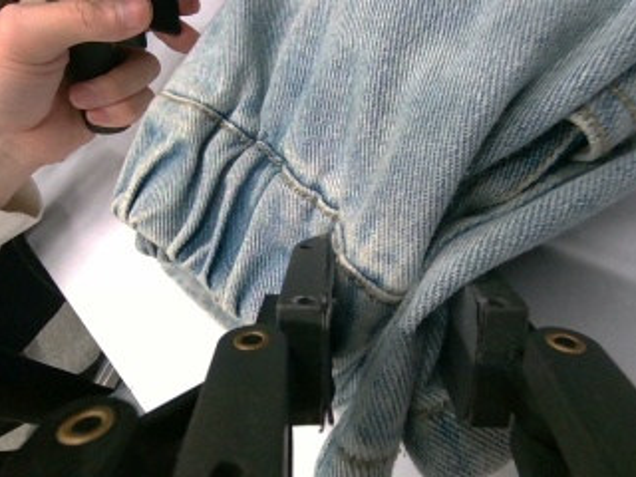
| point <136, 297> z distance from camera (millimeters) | 244 |
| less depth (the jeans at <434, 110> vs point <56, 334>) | jeans at <434, 110> |
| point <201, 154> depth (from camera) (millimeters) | 134 |
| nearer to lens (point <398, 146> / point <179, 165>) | point <398, 146> |
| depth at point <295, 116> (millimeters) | 116 |
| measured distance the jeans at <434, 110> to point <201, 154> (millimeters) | 78 |
